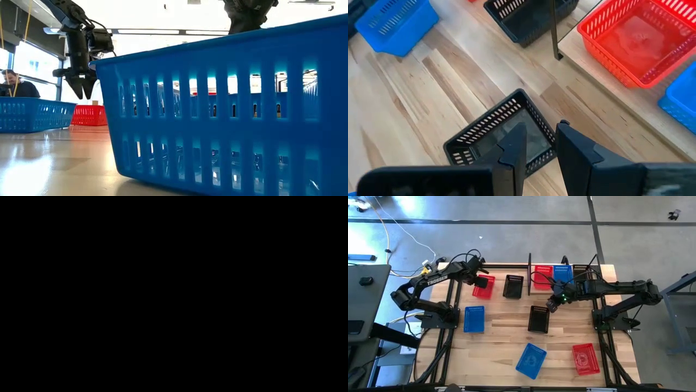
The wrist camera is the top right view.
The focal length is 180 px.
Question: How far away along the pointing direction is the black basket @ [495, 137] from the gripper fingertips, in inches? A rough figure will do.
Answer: Close to 7 inches.

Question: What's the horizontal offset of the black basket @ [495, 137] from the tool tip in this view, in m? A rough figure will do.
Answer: Roughly 0.06 metres to the left for the black basket @ [495, 137].

